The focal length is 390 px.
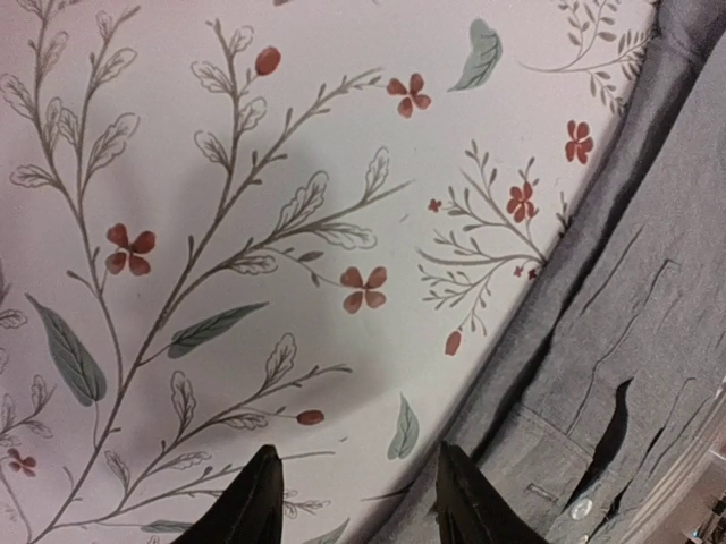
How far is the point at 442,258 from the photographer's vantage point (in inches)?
4.34

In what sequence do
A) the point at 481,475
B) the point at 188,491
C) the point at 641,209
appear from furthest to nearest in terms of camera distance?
the point at 641,209, the point at 188,491, the point at 481,475

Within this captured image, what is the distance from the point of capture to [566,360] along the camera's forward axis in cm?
12.8

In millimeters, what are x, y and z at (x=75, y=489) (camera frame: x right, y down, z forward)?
(-94, 73, 89)

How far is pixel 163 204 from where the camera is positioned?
0.084 m

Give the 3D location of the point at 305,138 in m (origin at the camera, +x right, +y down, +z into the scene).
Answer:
(-0.013, -0.032, 0.092)

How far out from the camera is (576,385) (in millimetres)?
131

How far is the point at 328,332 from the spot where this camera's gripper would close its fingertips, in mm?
37

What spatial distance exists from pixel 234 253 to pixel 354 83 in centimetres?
5.3

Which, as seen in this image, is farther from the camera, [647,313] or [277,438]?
[647,313]

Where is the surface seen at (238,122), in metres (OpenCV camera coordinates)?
(-0.029, -0.035, 0.086)

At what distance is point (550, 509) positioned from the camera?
0.431 ft

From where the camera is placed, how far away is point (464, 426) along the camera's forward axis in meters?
0.120

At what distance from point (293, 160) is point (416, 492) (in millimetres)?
116

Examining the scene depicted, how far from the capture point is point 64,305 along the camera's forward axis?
0.264 ft

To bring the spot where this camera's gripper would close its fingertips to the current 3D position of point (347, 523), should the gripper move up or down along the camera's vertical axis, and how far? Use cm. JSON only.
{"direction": "down", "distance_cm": 4.4}

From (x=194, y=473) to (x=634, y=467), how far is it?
9.56 inches

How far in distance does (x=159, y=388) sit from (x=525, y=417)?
12.0cm

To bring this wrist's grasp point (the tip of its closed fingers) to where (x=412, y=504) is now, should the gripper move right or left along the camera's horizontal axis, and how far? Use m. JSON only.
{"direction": "right", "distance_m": 0.018}

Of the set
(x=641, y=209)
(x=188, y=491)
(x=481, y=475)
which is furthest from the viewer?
(x=641, y=209)

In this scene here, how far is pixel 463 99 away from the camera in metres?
0.102

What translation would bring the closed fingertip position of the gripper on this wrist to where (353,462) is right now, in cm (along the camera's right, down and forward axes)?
(-0.2, 1.3, 2.3)

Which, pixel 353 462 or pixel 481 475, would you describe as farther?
pixel 353 462

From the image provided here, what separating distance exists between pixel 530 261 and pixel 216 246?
97 millimetres

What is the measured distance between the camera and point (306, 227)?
0.096 metres

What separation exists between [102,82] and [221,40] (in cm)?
3.2

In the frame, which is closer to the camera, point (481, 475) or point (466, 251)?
point (481, 475)
